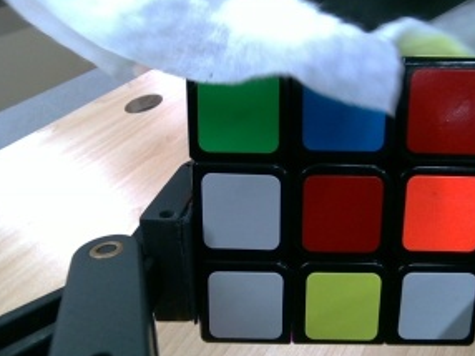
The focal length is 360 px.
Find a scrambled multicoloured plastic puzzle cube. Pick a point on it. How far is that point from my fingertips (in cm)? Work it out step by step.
Where the fingertips would meet: pixel (320, 180), depth ≈ 11.2 cm
Scrambled multicoloured plastic puzzle cube: pixel (344, 190), depth ≈ 7.6 cm
Forward = object depth - fingertip depth = 7.6 - 11.2 = -3.6 cm
Right of the fingertips ≈ 0.2 cm
Down from the fingertips ≈ 0.1 cm
Distance = √(forward² + right² + down²) = √((-3.6)² + 0.2² + 0.1²) = 3.6 cm
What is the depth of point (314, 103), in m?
0.072
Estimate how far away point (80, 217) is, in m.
0.308
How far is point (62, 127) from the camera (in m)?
0.444
